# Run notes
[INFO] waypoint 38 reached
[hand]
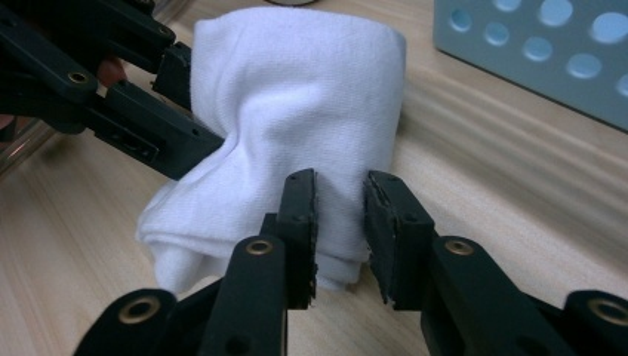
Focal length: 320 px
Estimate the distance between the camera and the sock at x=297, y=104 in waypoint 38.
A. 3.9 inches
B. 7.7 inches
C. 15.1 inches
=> A. 3.9 inches
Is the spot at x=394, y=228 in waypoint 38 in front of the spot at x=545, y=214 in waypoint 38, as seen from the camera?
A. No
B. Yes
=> B. Yes
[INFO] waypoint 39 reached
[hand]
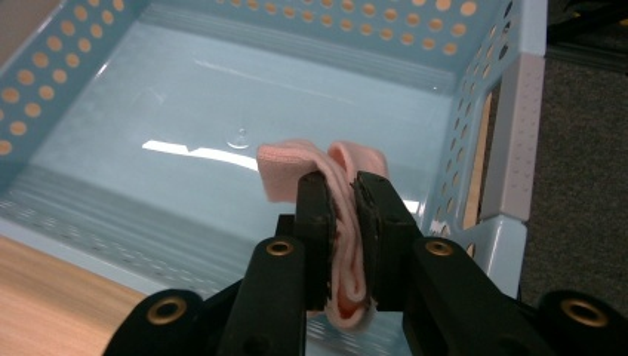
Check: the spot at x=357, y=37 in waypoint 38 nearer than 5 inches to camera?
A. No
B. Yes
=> B. Yes
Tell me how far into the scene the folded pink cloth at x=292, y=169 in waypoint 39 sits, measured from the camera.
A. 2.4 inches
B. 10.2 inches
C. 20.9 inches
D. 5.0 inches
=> D. 5.0 inches
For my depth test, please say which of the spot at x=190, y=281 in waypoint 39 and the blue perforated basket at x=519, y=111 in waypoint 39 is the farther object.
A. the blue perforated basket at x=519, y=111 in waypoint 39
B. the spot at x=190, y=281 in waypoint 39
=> B. the spot at x=190, y=281 in waypoint 39
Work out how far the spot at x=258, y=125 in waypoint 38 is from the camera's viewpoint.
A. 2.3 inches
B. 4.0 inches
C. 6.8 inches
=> B. 4.0 inches
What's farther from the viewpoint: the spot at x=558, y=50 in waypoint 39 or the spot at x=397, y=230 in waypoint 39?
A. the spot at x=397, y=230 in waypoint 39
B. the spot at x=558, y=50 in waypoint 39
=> B. the spot at x=558, y=50 in waypoint 39
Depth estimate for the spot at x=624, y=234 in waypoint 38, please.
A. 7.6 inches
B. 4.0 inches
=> B. 4.0 inches
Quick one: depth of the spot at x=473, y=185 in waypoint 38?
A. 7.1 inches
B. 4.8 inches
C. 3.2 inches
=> B. 4.8 inches
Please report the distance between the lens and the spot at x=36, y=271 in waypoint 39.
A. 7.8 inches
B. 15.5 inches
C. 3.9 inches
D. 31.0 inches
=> A. 7.8 inches
